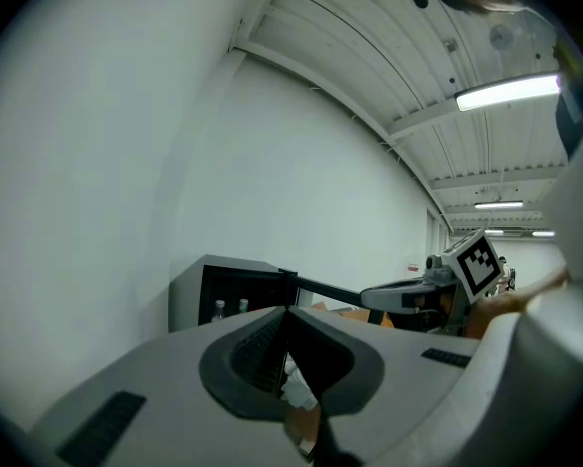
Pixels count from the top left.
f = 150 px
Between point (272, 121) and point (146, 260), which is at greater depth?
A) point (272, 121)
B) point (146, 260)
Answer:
A
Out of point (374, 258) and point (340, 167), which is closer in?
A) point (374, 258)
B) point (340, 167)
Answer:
B
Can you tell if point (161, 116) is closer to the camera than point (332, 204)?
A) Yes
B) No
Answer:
A
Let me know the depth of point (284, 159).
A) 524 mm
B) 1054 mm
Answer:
B
